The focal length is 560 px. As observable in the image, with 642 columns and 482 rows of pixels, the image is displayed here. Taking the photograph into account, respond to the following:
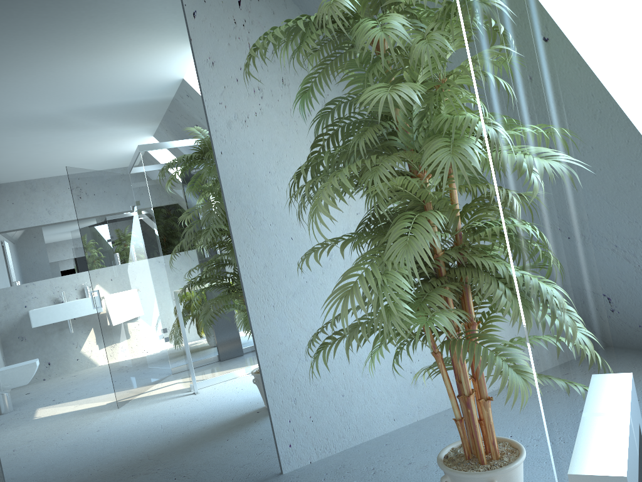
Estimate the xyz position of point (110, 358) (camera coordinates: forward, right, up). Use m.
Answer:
(2.37, -0.90, -0.50)

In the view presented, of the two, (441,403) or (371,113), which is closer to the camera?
(371,113)

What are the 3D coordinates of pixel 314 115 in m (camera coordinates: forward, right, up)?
(2.83, -0.03, 0.64)

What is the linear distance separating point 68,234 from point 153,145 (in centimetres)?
53

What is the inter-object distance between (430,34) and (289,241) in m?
1.45

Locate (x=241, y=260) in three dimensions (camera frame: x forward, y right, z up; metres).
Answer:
(2.62, -0.37, -0.09)

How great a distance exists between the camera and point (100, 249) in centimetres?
238

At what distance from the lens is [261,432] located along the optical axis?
8.56 ft

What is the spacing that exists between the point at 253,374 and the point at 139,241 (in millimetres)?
809

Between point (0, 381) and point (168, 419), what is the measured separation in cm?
68

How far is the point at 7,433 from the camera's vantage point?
86.5 inches

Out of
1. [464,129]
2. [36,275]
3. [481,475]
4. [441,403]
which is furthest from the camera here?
[441,403]

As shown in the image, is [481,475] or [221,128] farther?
[221,128]

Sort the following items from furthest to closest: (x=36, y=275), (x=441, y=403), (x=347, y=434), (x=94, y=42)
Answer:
(x=441, y=403) > (x=347, y=434) > (x=94, y=42) > (x=36, y=275)

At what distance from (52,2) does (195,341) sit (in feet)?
5.22

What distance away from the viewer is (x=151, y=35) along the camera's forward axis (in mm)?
2538

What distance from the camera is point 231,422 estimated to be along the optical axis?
8.39ft

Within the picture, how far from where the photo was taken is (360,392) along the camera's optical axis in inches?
111

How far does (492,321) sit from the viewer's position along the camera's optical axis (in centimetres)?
183

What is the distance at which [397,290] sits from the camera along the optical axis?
144 centimetres

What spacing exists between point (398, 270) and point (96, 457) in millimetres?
1628

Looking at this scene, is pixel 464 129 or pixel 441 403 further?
pixel 441 403

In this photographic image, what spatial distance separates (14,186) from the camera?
7.45 feet
